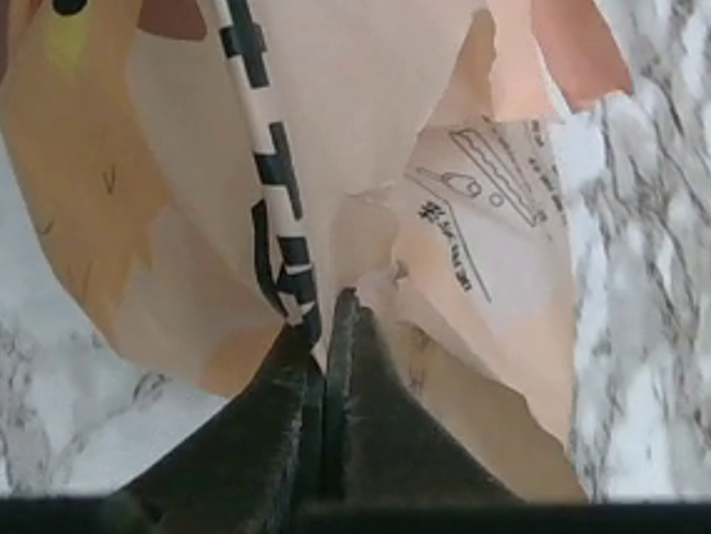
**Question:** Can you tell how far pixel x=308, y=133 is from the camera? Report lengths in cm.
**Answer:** 12.1cm

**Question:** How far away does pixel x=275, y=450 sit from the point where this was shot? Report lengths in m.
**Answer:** 0.092m

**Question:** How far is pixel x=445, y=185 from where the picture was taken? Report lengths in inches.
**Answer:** 6.7in

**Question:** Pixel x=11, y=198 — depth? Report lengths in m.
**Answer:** 0.303m

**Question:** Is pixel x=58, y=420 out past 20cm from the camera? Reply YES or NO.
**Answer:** YES

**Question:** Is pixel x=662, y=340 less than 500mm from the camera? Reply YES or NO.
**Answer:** YES

